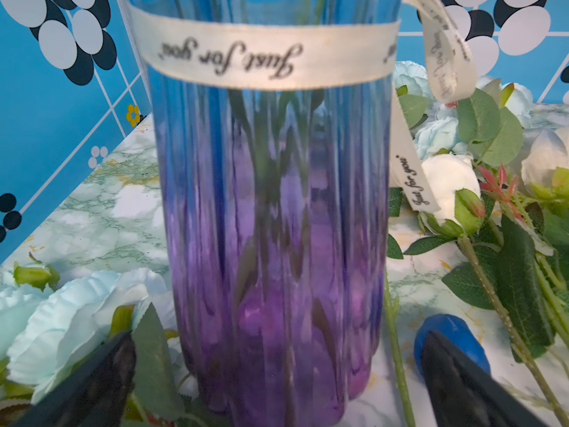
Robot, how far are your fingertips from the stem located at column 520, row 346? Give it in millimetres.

168 millimeters

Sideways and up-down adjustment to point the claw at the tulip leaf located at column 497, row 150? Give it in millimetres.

Right by 177 millimeters, then up by 4 millimeters

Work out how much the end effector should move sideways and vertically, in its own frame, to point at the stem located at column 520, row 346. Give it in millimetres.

Right by 145 millimeters, then down by 70 millimeters

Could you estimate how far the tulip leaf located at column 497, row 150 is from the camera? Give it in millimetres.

229 millimeters

